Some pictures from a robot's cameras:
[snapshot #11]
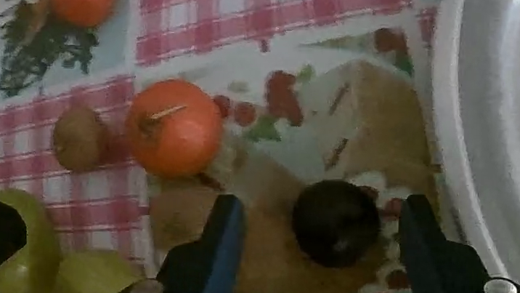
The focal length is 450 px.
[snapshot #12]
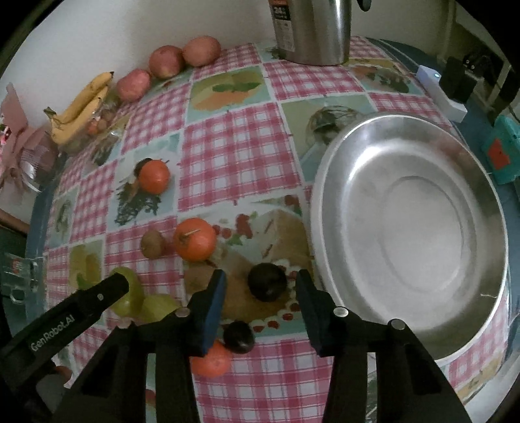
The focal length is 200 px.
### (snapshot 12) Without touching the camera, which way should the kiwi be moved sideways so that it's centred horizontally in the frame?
right

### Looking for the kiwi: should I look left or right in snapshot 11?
left

